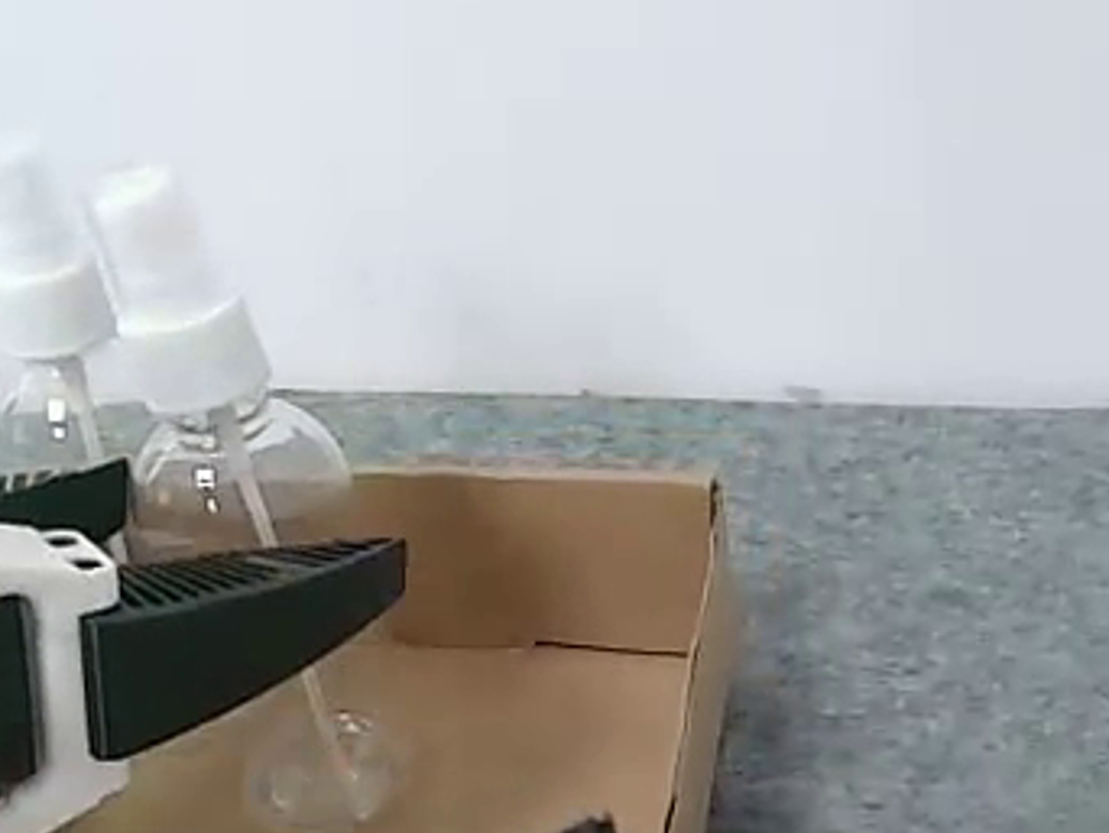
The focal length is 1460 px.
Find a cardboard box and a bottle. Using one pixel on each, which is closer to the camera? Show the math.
Cardboard box: at (556, 656), depth ≈ 45.0 cm
Bottle: at (37, 267), depth ≈ 32.2 cm
Comparison: 32.2 < 45.0
Closer to the camera: bottle
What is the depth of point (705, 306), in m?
0.588
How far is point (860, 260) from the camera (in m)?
0.569
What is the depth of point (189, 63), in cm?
53.8
